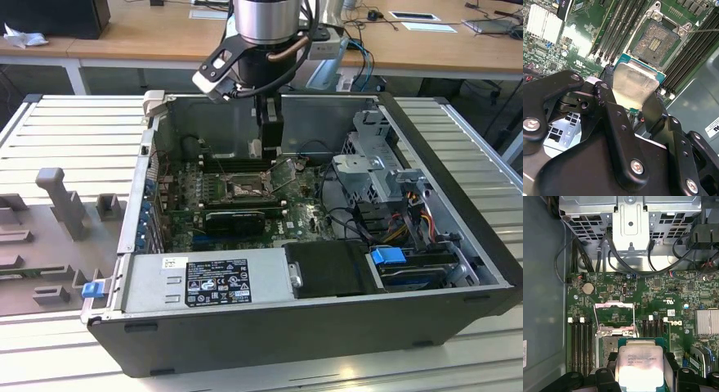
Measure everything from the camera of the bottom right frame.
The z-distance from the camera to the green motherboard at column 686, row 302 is 28 centimeters.
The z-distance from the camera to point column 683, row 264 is 30 centimeters.
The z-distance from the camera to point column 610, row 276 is 29 centimeters.
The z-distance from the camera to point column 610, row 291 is 29 centimeters.
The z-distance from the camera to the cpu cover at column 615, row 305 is 29 centimeters.
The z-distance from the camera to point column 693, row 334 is 27 centimeters.
